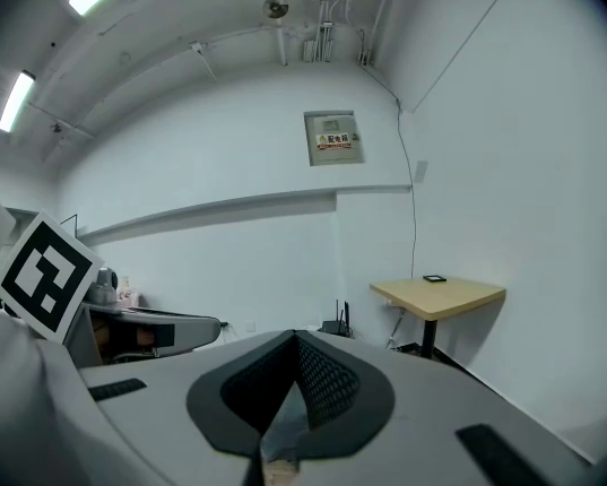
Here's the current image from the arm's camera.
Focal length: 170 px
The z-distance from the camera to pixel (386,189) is 1.26 m.
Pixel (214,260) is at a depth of 1.28 m.
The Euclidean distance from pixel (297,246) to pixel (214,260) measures 0.69 m.
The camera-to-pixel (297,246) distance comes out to 1.30 m.
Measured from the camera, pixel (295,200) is 1.32 m away.
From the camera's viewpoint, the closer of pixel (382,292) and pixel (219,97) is pixel (382,292).
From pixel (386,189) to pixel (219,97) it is 1.73 m.
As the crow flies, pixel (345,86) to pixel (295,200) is 1.23 m.
